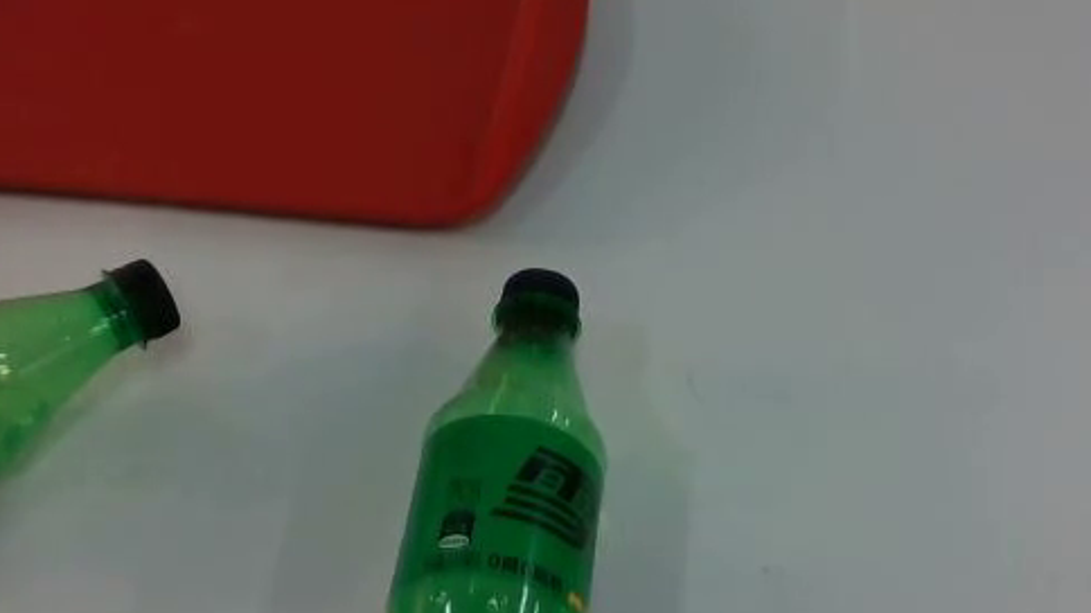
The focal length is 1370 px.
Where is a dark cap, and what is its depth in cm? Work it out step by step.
Location: (140, 285)
Opposite edges: (128, 264), (166, 335)
Size in the image = sqrt((166 - 128)**2 + (335 - 264)**2) = 81 px
Physical size ~ 2.9 cm
Distance = focal length * physical size / size in the image = 1370 * 2.9 / 81 = 49.0 cm
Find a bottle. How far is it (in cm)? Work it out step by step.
Location: (497, 557)
Opposite edges: (395, 581), (588, 601)
Size in the image = sqrt((588 - 395)**2 + (601 - 581)**2) = 194 px
Physical size ~ 5.7 cm
Distance = focal length * physical size / size in the image = 1370 * 5.7 / 194 = 40.3 cm
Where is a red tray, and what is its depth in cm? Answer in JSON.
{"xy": [325, 43], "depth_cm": 64.9}
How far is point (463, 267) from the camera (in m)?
0.556
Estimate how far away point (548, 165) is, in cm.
59.7
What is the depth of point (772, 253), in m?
0.559
